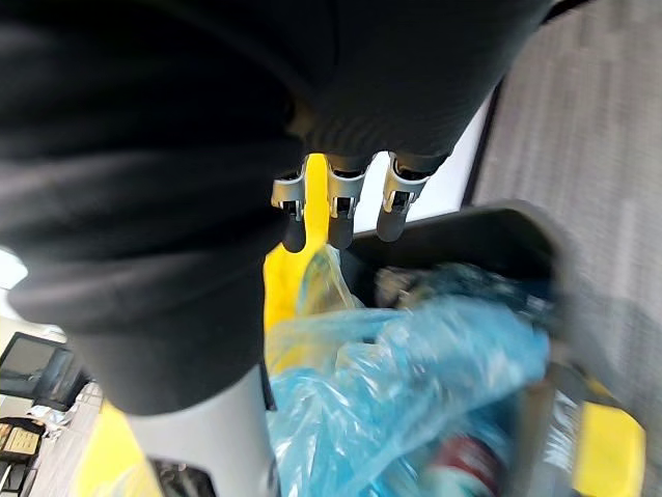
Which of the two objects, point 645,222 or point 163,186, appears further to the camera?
point 645,222

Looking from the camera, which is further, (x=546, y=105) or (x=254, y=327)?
(x=546, y=105)

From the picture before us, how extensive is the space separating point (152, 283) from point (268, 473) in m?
0.055

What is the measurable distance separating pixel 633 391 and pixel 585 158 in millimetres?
459

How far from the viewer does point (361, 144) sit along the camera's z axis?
0.082 m

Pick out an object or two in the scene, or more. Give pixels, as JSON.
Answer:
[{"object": "bag", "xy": [415, 361]}]

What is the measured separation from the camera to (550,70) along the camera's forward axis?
83.5cm

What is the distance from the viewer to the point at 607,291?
1.786 ft

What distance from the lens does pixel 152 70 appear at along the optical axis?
37 millimetres

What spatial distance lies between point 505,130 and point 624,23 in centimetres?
31.8

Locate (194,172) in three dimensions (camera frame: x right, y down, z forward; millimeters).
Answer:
(-20, -11, 46)

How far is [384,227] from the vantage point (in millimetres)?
165

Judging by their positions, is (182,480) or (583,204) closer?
(182,480)

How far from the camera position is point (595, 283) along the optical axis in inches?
22.11

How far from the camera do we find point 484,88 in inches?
2.84

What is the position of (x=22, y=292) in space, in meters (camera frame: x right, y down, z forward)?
(-0.046, 0.006, 0.045)

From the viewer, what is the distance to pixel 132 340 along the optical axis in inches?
1.94

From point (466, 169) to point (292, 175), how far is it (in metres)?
0.802
